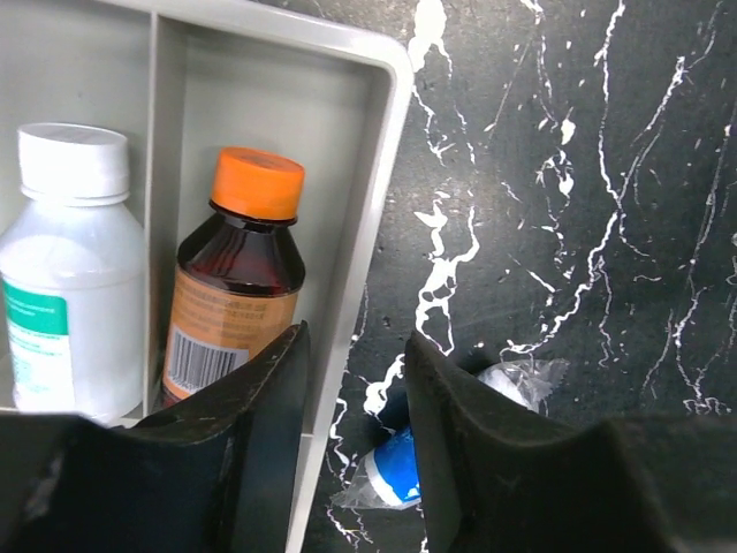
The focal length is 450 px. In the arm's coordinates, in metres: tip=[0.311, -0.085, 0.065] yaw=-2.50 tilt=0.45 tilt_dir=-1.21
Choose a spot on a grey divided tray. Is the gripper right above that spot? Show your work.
Grey divided tray: pixel (192, 77)
Going straight down, the gripper lands at: (350, 318)
Offset right in the picture ≈ -0.050 m
Offset up in the picture ≈ 0.077 m
Picture right, in the arm's axes = (cos(yaw), sin(yaw)) = (cos(-2.50), sin(-2.50)) = (-0.801, -0.598)
Picture up, in the arm's axes = (-sin(yaw), cos(yaw)) = (0.598, -0.801)
Move = offset right · picture right + offset up · picture up = -0.050 · (-0.801, -0.598) + 0.077 · (0.598, -0.801) = (0.086, -0.032) m
Goal = tip + move = (0.311, -0.085) + (0.086, -0.032) = (0.397, -0.117) m
Distance to move = √(0.086² + (-0.032)²) = 0.092 m
Lined up (within 0.02 m)? 0.092 ≥ 0.02, so no
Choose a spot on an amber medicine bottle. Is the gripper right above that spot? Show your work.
Amber medicine bottle: pixel (238, 279)
Going straight down, the gripper lands at: (350, 318)
Offset right in the picture ≈ -0.036 m
Offset up in the picture ≈ 0.019 m
Picture right, in the arm's axes = (cos(yaw), sin(yaw)) = (cos(-2.50), sin(-2.50)) = (-0.801, -0.598)
Picture up, in the arm's axes = (-sin(yaw), cos(yaw)) = (0.598, -0.801)
Move = offset right · picture right + offset up · picture up = -0.036 · (-0.801, -0.598) + 0.019 · (0.598, -0.801) = (0.040, 0.006) m
Goal = tip + move = (0.311, -0.085) + (0.040, 0.006) = (0.351, -0.079) m
Distance to move = √(0.040² + 0.006²) = 0.040 m
Lined up (within 0.02 m)? 0.040 ≥ 0.02, so no
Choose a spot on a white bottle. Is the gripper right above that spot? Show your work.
White bottle: pixel (73, 256)
Going straight down, the gripper lands at: (350, 318)
Offset right in the picture ≈ -0.087 m
Offset up in the picture ≈ 0.027 m
Picture right, in the arm's axes = (cos(yaw), sin(yaw)) = (cos(-2.50), sin(-2.50)) = (-0.801, -0.598)
Picture up, in the arm's axes = (-sin(yaw), cos(yaw)) = (0.598, -0.801)
Move = offset right · picture right + offset up · picture up = -0.087 · (-0.801, -0.598) + 0.027 · (0.598, -0.801) = (0.086, 0.030) m
Goal = tip + move = (0.311, -0.085) + (0.086, 0.030) = (0.397, -0.055) m
Distance to move = √(0.086² + 0.030²) = 0.091 m
Lined up (within 0.02 m)? 0.091 ≥ 0.02, so no
